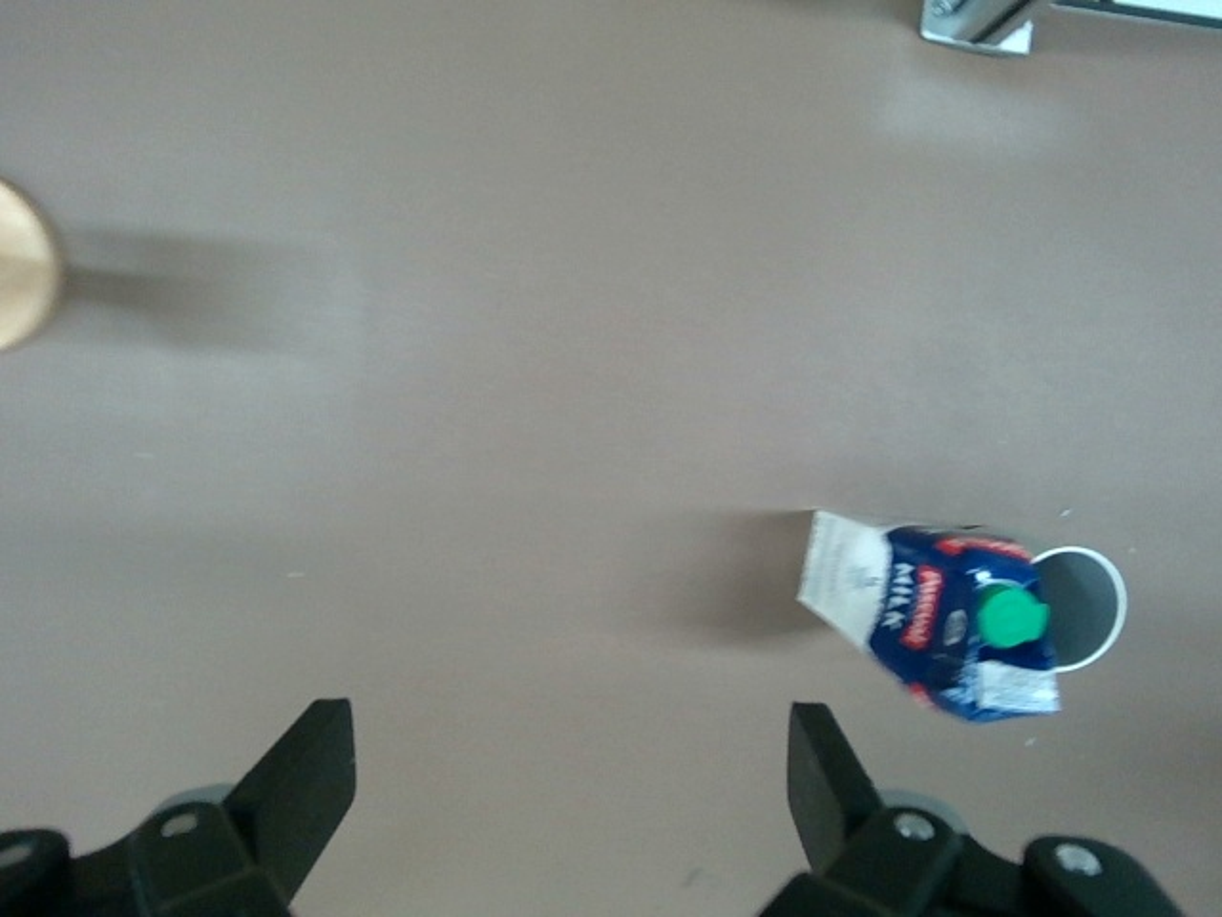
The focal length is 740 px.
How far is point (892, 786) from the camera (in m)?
0.581
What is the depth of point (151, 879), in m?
0.092
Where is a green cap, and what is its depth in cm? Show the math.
Pixel: (1012, 619)
Endpoints: (978, 617), (1049, 617)
Apparent span = 1049 - 978 = 71 px
Physical span ≈ 3.7 cm
Distance = focal length * physical span / apparent span = 740 * 3.7 / 71 = 38.6 cm
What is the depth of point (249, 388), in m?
0.520
